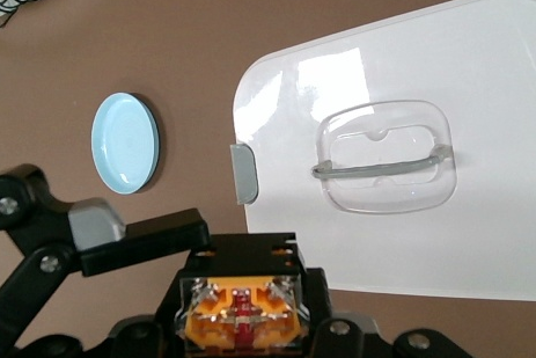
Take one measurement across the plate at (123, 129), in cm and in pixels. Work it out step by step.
Real size ≈ 18.3 cm
Opposite edges: (125, 93), (125, 194)
Size in the image = 194 − 93 = 101 px
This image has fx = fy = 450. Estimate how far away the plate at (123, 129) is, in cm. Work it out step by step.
Depth = focal length × real size ÷ size in the image = 450 × 18.3 ÷ 101 = 81.5 cm
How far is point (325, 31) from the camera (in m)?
0.59
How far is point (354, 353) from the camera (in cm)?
10.4
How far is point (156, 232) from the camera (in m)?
0.15
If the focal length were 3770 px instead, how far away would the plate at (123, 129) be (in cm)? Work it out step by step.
Depth = focal length × real size ÷ size in the image = 3770 × 18.3 ÷ 101 = 683.1 cm
